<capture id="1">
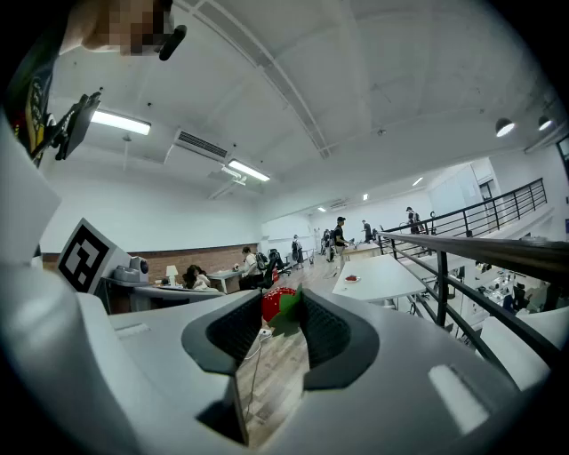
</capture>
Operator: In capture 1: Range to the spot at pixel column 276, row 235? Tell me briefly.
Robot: 560 cm, roughly.
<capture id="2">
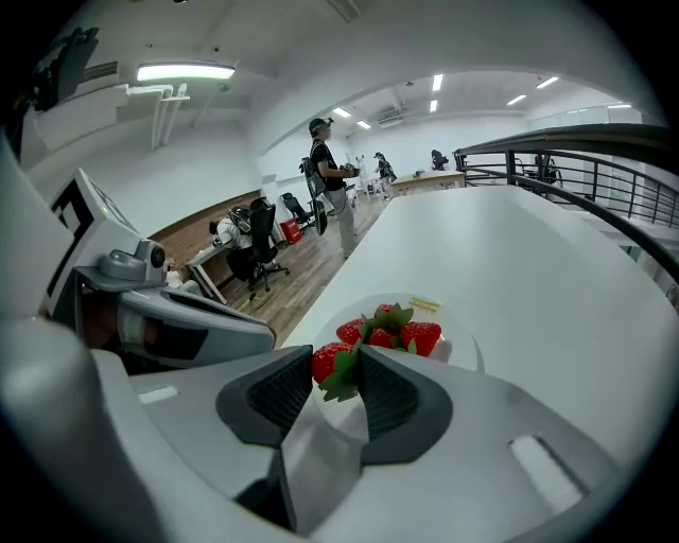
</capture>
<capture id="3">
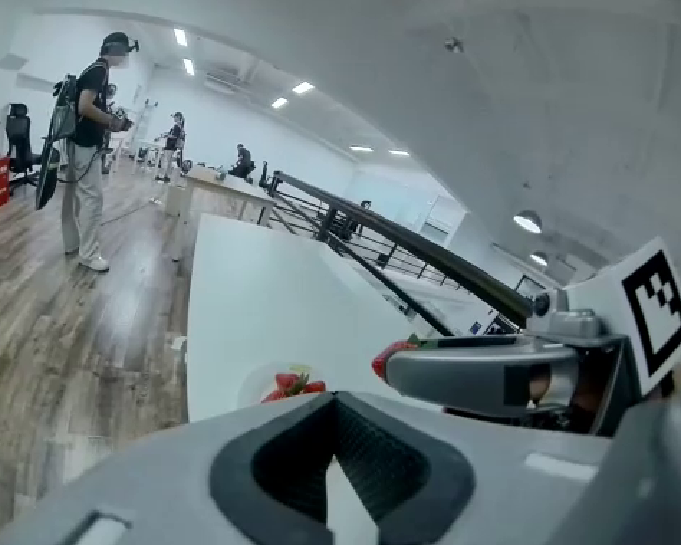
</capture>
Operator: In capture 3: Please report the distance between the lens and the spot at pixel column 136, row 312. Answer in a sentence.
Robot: It's roughly 102 cm from the lens.
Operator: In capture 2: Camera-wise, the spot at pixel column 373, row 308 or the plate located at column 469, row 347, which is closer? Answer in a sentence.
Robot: The nearer one is the plate located at column 469, row 347.
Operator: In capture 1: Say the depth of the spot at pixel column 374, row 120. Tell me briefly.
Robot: Estimated at 235 cm.
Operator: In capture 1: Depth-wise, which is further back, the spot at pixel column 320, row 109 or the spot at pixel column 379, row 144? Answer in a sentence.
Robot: My answer is the spot at pixel column 379, row 144.
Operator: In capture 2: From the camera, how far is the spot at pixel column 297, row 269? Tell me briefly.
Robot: 228 cm or so.
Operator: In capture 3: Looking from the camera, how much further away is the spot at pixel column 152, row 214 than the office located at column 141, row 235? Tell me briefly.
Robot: Approximately 48 cm.
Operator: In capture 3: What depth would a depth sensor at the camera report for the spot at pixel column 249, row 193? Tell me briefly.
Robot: Depth: 173 cm.
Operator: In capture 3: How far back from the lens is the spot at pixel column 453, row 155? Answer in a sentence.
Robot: The depth is 341 cm.
